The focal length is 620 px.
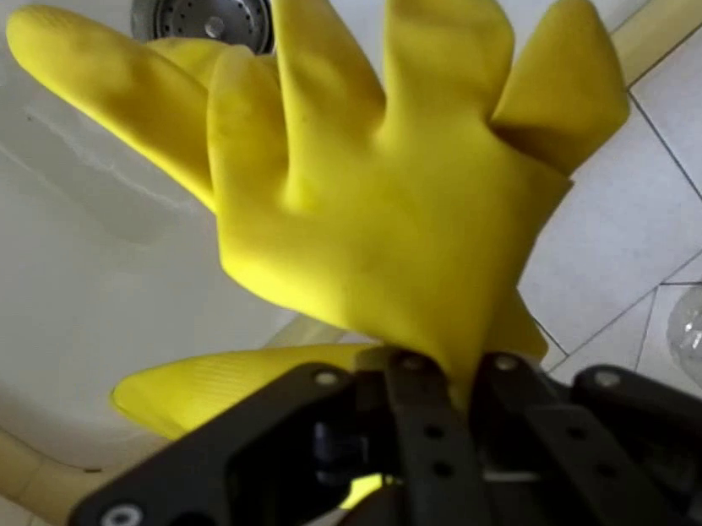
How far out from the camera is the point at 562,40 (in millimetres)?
150

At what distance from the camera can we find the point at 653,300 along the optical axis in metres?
0.373

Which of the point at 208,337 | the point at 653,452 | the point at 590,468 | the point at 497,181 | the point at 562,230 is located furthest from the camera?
the point at 208,337

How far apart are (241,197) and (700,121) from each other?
0.930 feet

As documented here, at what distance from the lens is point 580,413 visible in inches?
4.14

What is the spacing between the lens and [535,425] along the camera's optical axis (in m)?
0.101

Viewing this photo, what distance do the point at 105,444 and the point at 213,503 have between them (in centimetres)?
32.9

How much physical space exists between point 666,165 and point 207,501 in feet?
1.070

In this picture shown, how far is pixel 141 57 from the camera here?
5.95 inches

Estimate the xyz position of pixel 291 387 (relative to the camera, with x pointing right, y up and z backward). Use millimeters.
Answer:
(-11, -24, -117)

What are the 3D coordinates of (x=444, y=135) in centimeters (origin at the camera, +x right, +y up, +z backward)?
(2.1, 2.9, -14.4)

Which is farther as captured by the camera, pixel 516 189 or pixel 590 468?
pixel 516 189

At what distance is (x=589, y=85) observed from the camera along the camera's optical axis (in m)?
0.146

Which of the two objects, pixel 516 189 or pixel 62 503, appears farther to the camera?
pixel 62 503

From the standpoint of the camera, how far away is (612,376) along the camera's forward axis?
0.405 feet

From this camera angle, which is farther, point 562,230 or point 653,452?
point 562,230

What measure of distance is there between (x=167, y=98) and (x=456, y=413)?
104 mm

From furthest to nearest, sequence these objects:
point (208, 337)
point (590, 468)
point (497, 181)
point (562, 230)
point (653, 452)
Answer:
point (208, 337) → point (562, 230) → point (497, 181) → point (653, 452) → point (590, 468)

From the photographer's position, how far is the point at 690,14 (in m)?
0.315

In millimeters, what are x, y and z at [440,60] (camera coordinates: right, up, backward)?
(21, 48, -149)

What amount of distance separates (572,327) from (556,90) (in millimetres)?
252

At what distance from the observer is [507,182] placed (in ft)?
0.461

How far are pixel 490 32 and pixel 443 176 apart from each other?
40 mm
